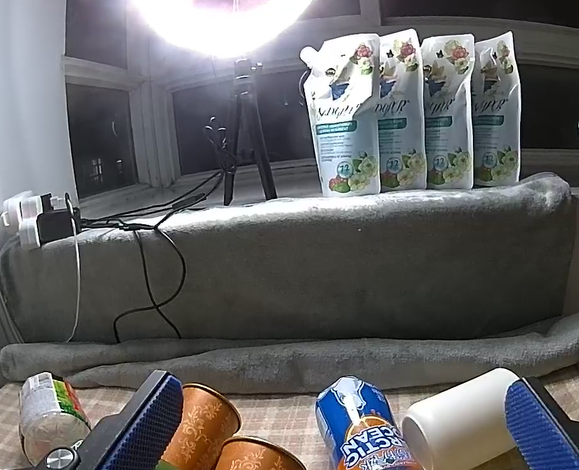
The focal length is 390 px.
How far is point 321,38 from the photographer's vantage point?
1059mm

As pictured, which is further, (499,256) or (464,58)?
(464,58)

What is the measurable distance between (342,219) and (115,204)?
2.520ft

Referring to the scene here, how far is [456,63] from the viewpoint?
1.530ft

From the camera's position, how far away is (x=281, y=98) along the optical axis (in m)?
1.17

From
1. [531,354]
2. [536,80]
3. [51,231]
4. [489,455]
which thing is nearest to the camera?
[489,455]

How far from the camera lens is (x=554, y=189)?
14.60 inches

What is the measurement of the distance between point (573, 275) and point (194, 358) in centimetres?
46.7

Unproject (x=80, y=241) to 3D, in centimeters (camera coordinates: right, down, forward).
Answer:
(-28.5, 0.4, 47.8)

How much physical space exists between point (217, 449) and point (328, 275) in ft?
0.72

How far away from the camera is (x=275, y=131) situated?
3.960 feet

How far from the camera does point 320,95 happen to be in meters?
0.53

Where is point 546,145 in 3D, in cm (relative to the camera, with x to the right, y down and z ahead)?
(80.8, -30.7, 104.0)

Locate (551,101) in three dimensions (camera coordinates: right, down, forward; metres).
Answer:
(0.820, -0.452, 1.002)

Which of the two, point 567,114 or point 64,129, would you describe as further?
point 567,114

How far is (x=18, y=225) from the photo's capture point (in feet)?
1.58

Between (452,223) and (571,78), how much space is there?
3.497 feet

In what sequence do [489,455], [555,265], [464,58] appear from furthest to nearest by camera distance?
[464,58] > [555,265] > [489,455]

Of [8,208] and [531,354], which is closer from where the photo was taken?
[531,354]

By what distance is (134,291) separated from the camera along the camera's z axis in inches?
18.62

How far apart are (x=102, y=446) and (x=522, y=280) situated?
1.452ft

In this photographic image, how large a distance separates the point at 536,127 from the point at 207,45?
1.05m

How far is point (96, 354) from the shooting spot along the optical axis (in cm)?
47.1
